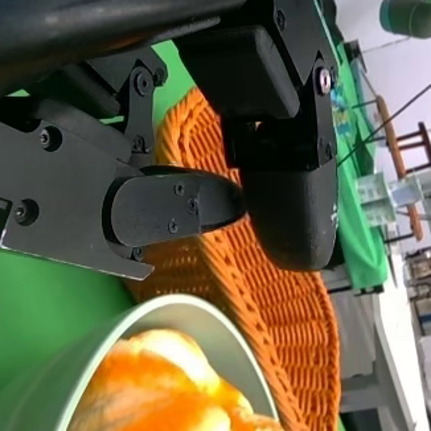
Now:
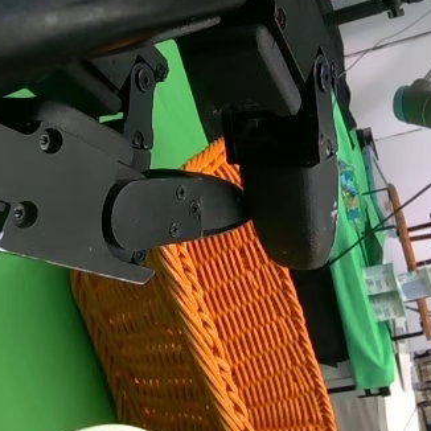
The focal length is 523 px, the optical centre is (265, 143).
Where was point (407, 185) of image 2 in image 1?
[396, 97]
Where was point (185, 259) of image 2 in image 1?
hidden
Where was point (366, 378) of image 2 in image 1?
[362, 279]
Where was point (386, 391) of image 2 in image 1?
[380, 289]
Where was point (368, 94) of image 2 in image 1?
[354, 6]
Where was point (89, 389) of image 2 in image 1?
[116, 302]
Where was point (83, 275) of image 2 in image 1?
hidden
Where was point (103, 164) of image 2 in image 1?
on the gripper
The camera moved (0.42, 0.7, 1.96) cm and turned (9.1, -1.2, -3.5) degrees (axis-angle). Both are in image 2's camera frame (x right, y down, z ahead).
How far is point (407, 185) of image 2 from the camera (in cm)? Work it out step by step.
In image 1: (396, 97)
Lens distortion: small
With the camera's turn undone = (396, 97) rotated by (-9.1, 1.2, 3.5) degrees = (408, 189)
Disparity in y = 189 − 185 = 4 px, too small to triangulate
Estimated depth ≈ 192.4 cm
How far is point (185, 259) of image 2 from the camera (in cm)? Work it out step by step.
In image 1: hidden, so can't triangulate
Estimated depth ≈ 26.0 cm
